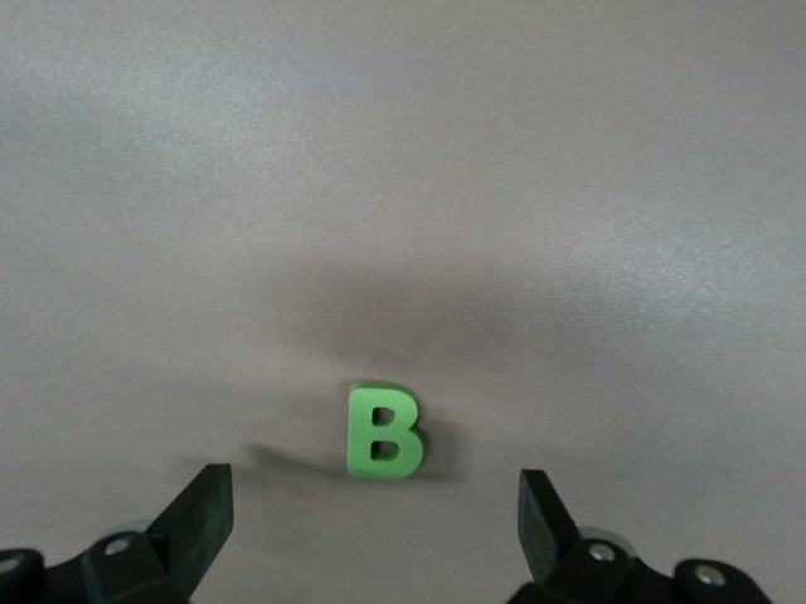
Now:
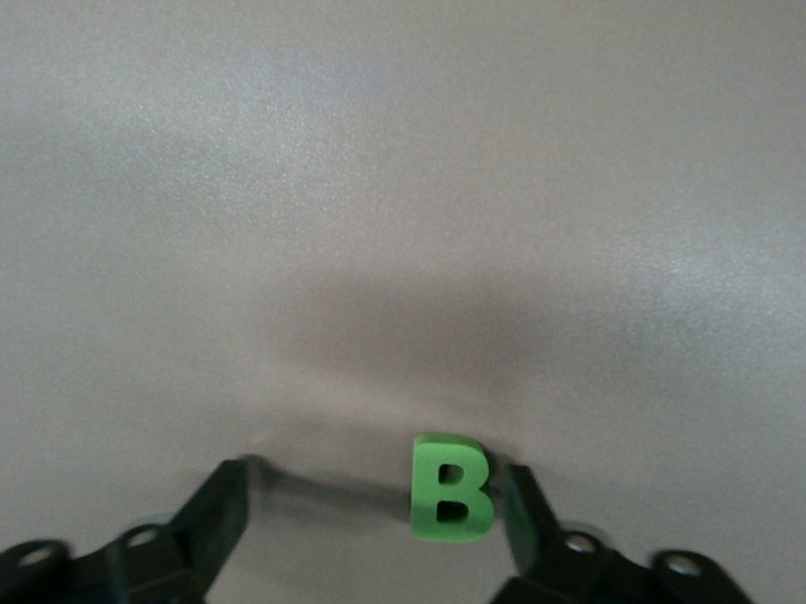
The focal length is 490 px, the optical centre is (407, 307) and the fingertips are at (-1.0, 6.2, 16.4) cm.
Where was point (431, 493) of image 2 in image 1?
[366, 433]
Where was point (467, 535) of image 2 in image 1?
[399, 471]
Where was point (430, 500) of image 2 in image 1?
[364, 440]
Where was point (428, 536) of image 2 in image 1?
[364, 473]
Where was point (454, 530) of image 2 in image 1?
[386, 467]
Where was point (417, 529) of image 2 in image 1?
[353, 466]
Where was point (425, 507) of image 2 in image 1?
[360, 446]
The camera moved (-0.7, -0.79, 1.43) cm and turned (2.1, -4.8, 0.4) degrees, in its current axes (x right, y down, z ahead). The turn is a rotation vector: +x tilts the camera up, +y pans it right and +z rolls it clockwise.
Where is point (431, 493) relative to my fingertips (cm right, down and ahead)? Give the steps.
Same point in image 1: (366, 433)
Lens distortion: small
Without the rotation = (366, 433) rotated by (-2.1, 4.8, -0.4) degrees = (408, 452)
Shift in y = 452 − 493 = -41 px
Pixels from centre = 452 − 307 = 145 px
Depth = (focal length × move down − pixels from centre × move ahead) / shift = (490 × (-0.79) − 145 × 1.43) / (-41) = (-387.1 − 207.35) / (-41) = -594.45 / (-41) = 14.5 cm
Right of the camera = (x − centre x) × depth / focal length = (431 − 407) × 14.5 / 490 = 0.7 cm
Down from the camera = (y − centre y) × depth / focal length = (493 − 307) × 14.5 / 490 = 5.5 cm
From the fingertips = (right, down, depth) − fingertips = (0.7, 5.5, 14.5) − (-1.0, 6.2, 16.4) = (1.7, -0.7, -1.9) cm
If I closed now, would that point be between the fingertips? yes
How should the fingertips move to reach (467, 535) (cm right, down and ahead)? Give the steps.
Same point in image 1: (399, 471)
Lens distortion: small
Without the rotation = (399, 471) rotated by (-2.1, 4.8, -0.4) degrees = (441, 492)
Shift in y = 492 − 535 = -43 px
Pixels from centre = 492 − 307 = 185 px
Depth = (focal length × move down − pixels from centre × move ahead) / shift = (490 × (-0.79) − 185 × 1.43) / (-43) = (-387.1 − 264.55) / (-43) = -651.65 / (-43) = 15.2 cm
Right of the camera = (x − centre x) × depth / focal length = (467 − 407) × 15.2 / 490 = 1.9 cm
Down from the camera = (y − centre y) × depth / focal length = (535 − 307) × 15.2 / 490 = 7.1 cm
From the fingertips = (right, down, depth) − fingertips = (1.9, 7.1, 15.2) − (-1.0, 6.2, 16.4) = (2.9, 0.9, -1.2) cm
If I closed now, would that point be between the fingertips? maybe
